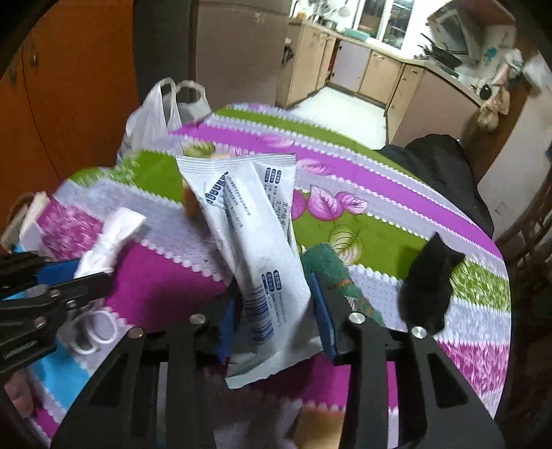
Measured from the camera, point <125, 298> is 0.123 meters away.
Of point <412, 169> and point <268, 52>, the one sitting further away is point <412, 169>.
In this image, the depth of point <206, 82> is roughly 0.571 meters.
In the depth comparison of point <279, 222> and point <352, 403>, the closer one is point <352, 403>.
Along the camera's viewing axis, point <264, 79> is 0.848 meters out.
